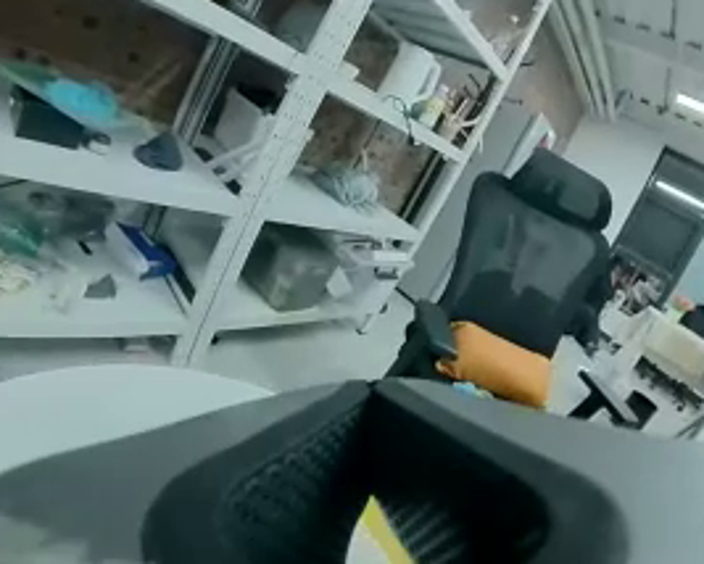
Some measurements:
lens-to-point (668,401) distance: 10.3 ft
closest to lens, point (634,233) or point (560,162): point (560,162)
point (415,183) distance to camera: 8.3 ft
